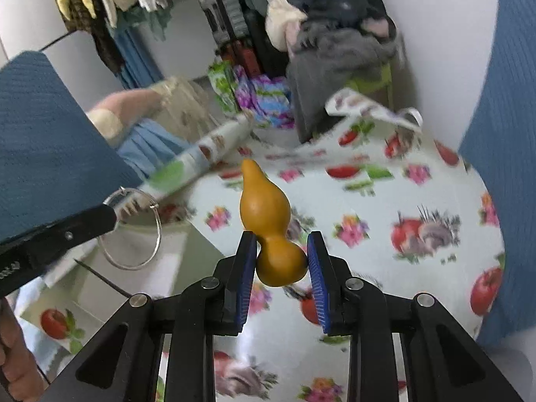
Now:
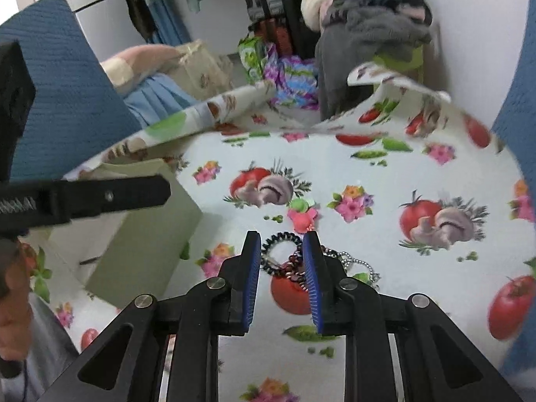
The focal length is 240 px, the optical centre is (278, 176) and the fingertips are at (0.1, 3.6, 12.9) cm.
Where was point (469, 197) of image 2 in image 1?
[444, 209]
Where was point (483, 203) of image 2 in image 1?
[456, 213]
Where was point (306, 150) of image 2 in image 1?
[304, 188]
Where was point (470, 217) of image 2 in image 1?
[447, 227]
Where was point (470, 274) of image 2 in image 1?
[452, 270]
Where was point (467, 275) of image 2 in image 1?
[449, 272]
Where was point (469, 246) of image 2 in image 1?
[448, 250]
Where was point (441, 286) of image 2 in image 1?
[431, 283]
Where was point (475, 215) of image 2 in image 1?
[451, 224]
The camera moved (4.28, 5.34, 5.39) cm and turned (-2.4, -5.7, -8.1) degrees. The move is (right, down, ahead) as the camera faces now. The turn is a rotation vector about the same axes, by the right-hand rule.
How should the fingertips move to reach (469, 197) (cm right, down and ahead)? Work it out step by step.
In image 1: (444, 209)
Lens distortion: too large to triangulate
Depth ≈ 23.4 cm
Right of the camera ≈ 24.6 cm
Down from the camera ≈ 2.7 cm
Offset = (right, down, depth) - fingertips = (24.6, 2.7, 23.4) - (0.1, 3.6, 12.9) = (24.5, -0.9, 10.5) cm
Between the fingers? no
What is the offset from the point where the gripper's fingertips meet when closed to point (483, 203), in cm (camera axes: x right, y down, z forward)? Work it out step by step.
In image 1: (456, 213)
Lens distortion: too large to triangulate
Depth ≈ 21.3 cm
Right of the camera ≈ 25.4 cm
Down from the camera ≈ 3.3 cm
Offset = (right, down, depth) - fingertips = (25.4, 3.3, 21.3) - (0.1, 3.6, 12.9) = (25.3, -0.3, 8.4) cm
Between the fingers? no
